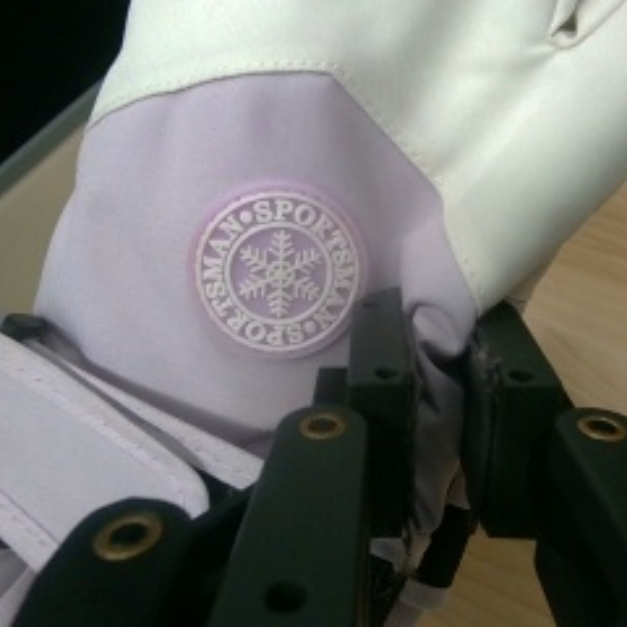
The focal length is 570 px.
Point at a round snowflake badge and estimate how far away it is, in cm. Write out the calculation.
Pixel: (278, 254)
Opposite edges: (197, 273), (361, 273)
Apparent span = 361 - 197 = 164 px
Actual span ≈ 2.7 cm
Depth = focal length * actual span / apparent span = 570 * 2.7 / 164 = 9.4 cm
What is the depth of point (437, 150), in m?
0.089
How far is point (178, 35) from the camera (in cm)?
9.0
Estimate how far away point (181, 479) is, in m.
0.085
